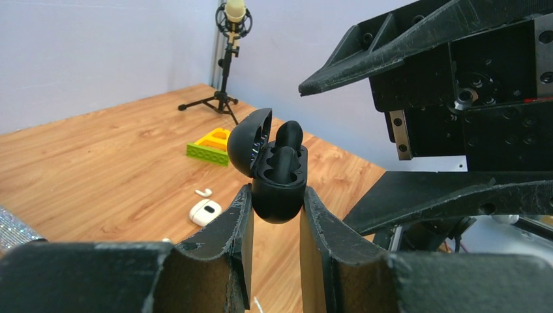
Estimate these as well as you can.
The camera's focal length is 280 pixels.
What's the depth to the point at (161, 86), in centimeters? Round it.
83cm

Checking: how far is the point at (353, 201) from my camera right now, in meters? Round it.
0.64m

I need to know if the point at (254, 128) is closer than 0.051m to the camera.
nope

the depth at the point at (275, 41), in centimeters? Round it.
87cm

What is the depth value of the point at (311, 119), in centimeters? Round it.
91cm

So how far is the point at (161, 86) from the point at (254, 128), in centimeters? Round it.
82cm

